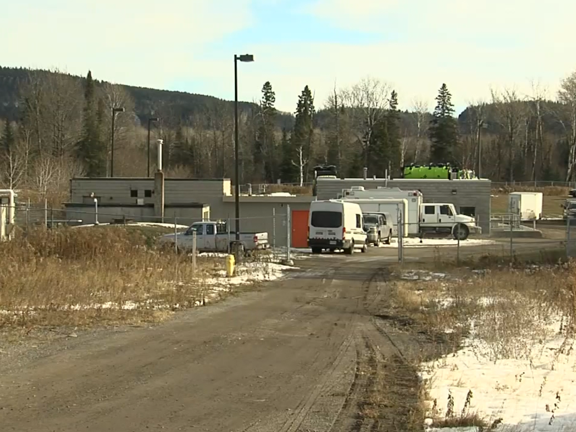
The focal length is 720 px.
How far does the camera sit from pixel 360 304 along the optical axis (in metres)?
16.8

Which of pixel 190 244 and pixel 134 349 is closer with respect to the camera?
pixel 134 349

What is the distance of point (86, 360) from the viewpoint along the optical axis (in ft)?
32.3

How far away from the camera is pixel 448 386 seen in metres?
8.49

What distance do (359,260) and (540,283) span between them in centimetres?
1275

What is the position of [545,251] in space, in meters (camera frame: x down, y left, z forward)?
(1.50, -10.91, 30.25)

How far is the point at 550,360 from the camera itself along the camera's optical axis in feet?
32.0

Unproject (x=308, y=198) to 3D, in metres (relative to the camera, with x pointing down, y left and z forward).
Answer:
(-0.99, -1.17, 41.18)

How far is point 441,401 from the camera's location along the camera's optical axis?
305 inches

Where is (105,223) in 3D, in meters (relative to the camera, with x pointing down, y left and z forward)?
(0.42, 10.82, 42.39)

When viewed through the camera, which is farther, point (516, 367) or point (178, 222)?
point (178, 222)

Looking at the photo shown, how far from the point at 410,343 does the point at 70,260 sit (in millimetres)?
12741

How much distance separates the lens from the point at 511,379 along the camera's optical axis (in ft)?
28.9

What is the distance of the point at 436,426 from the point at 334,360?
3451 millimetres

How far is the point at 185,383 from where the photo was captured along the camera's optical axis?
8.56 m

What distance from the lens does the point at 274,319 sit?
1407 centimetres

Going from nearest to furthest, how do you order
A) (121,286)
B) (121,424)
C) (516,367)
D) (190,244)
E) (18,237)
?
(121,424), (516,367), (121,286), (18,237), (190,244)

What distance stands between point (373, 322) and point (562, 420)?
721 cm

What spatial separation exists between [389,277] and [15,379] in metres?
15.9

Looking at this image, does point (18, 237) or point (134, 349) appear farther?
point (18, 237)

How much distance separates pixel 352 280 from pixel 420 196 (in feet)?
78.2

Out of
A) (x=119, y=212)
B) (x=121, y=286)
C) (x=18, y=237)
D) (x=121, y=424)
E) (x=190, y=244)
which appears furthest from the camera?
(x=119, y=212)

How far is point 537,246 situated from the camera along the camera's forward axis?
3541cm
